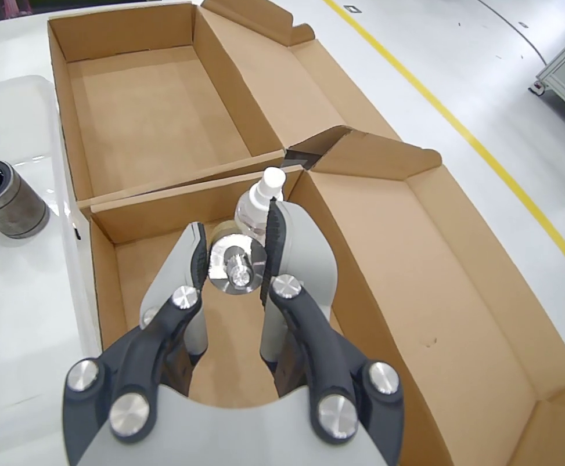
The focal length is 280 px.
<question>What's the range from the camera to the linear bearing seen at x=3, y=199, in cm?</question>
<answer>20.8</answer>
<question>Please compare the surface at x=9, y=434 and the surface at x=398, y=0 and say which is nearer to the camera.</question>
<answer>surface at x=9, y=434</answer>
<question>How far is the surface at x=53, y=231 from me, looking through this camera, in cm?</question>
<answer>27.1</answer>
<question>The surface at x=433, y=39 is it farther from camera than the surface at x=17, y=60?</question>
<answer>Yes</answer>
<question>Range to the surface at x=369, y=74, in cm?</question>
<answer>169.7</answer>
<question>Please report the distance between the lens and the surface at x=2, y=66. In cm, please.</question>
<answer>34.2</answer>
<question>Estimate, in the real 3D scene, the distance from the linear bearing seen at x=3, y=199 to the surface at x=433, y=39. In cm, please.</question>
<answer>291.3</answer>
